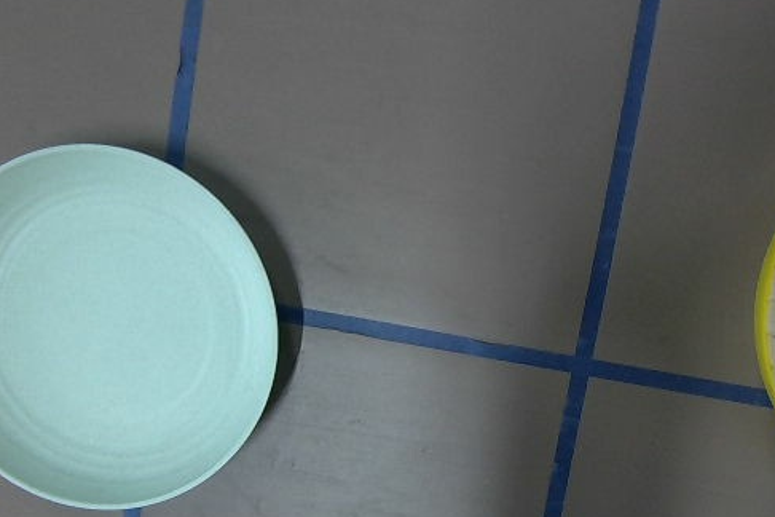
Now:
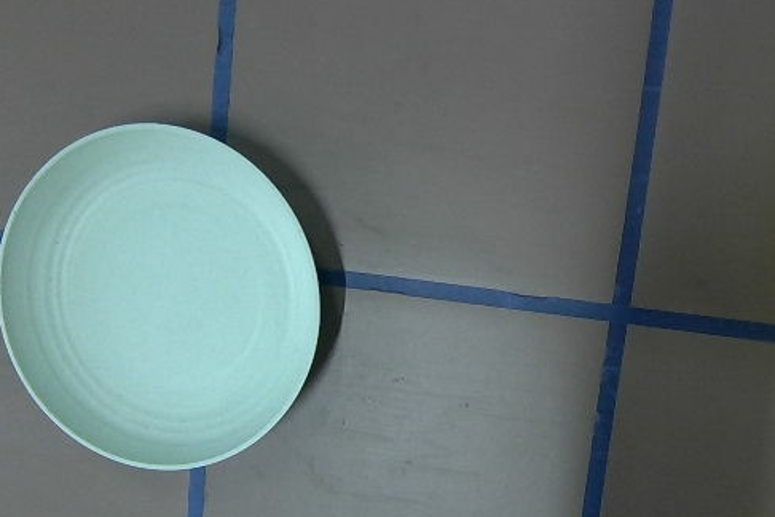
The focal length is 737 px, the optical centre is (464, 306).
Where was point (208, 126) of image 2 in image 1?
[163, 151]
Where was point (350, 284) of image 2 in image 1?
[307, 322]
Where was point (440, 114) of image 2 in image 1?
[412, 155]
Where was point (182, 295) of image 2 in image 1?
[126, 325]
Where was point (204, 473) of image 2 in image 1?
[140, 512]
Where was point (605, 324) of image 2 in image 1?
[566, 375]
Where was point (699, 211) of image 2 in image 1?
[663, 269]
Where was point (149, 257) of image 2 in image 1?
[91, 283]
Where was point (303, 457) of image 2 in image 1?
[249, 498]
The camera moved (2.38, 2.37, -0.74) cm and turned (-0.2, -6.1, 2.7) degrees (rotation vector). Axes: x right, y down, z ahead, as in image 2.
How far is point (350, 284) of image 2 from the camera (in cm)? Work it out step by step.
Match in image 1: (307, 322)
Lens distortion: small
Without the rotation = (307, 322) rotated by (0.2, 6.1, -2.7) degrees = (388, 325)
Shift in y = 325 − 284 = 41 px
Pixels from centre = 325 − 306 = 19 px
Depth = (focal length × move down − pixels from centre × move ahead) ÷ shift = (737 × 2.37 − 19 × (-0.74)) ÷ 41 = (1746.69 − (-14.06)) ÷ 41 = 1760.75 ÷ 41 = 42.9 cm
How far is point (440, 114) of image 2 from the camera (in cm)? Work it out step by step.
Match in image 1: (412, 155)
Lens distortion: small
Without the rotation = (412, 155) rotated by (0.2, 6.1, -2.7) degrees = (483, 153)
Shift in x = 483 − 440 = 43 px
Pixels from centre = 483 − 464 = 19 px
Depth = (focal length × move right − pixels from centre × move ahead) ÷ shift = (737 × 2.38 − 19 × (-0.74)) ÷ 43 = (1754.06 − (-14.06)) ÷ 43 = 1768.12 ÷ 43 = 41.1 cm
